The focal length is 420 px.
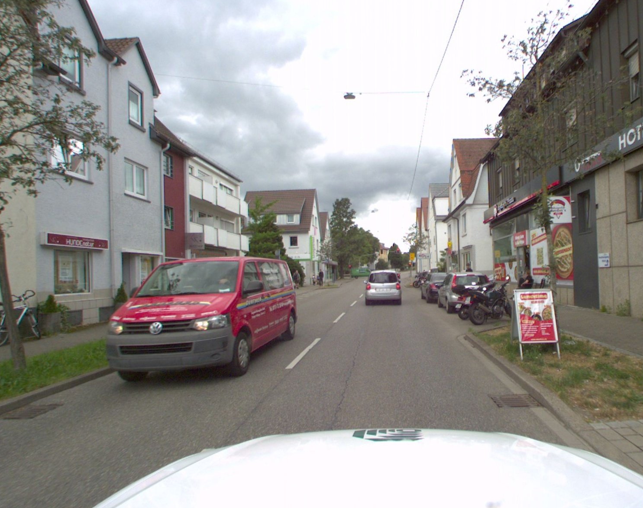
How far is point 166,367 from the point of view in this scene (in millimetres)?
7413

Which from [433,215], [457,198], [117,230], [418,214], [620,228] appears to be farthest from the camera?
[418,214]

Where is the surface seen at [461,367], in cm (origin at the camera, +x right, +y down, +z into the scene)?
(223, 176, 630)

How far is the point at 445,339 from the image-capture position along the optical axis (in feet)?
29.3

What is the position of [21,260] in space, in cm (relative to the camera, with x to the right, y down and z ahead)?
(-750, 19, 1198)

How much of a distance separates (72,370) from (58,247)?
751cm

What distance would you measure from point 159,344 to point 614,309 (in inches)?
443

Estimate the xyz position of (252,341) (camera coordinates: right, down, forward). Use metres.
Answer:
(-1.08, 1.44, 7.20)

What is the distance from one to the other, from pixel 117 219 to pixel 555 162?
48.9 ft

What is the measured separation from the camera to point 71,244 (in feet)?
45.6

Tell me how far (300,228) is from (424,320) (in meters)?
41.7

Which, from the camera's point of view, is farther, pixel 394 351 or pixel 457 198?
pixel 457 198

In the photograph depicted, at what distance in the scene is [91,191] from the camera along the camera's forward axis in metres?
15.2

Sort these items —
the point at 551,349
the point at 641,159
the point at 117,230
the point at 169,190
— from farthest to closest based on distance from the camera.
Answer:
the point at 169,190, the point at 117,230, the point at 641,159, the point at 551,349

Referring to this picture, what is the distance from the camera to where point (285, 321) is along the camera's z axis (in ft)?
30.9

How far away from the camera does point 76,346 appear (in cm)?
1022

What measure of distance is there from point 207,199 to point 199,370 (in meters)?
21.9

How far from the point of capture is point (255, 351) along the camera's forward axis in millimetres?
7255

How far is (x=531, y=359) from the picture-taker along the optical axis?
607 centimetres

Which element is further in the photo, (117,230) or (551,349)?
(117,230)

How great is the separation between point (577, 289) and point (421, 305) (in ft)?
21.2

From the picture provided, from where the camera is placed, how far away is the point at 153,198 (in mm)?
18886

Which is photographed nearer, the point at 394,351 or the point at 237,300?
the point at 237,300
